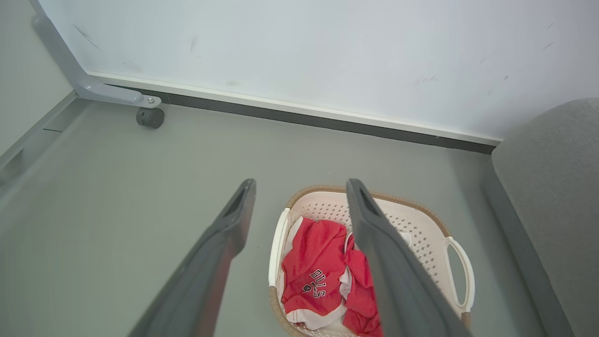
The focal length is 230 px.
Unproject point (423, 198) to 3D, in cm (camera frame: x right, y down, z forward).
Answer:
(32.8, 5.4, 59.9)

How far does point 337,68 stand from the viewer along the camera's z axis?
547mm

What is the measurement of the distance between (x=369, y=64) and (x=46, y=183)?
0.779 m

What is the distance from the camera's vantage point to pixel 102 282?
38.7 cm

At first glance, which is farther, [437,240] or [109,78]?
[109,78]

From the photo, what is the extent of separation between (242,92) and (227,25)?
0.166 meters

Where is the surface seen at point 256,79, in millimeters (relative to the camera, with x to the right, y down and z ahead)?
(-113, -256, 586)

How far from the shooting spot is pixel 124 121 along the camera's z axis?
1.939ft

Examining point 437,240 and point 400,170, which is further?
point 400,170

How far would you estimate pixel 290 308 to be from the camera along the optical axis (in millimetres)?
369

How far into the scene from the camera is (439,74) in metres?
0.538

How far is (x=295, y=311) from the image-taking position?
1.208ft

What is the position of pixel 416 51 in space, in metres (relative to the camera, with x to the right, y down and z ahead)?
(0.263, -0.287, 0.503)

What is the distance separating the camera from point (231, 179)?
543 millimetres

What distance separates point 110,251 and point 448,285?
23.81 inches

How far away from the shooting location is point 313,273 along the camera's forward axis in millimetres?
402

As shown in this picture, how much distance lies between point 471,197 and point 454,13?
0.466 m

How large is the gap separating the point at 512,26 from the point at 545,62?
147 mm

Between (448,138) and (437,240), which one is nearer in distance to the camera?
(437,240)

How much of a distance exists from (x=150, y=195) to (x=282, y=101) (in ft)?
1.313

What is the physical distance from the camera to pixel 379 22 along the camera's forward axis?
0.462 metres
